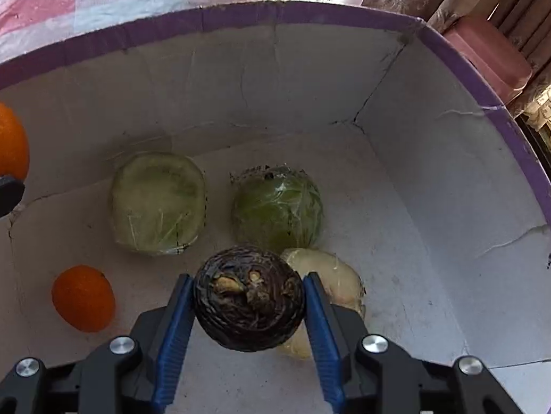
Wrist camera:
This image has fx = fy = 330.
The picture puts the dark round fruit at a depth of 10.2 cm.
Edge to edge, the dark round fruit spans 3.8 cm.
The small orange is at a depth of 14.9 cm.
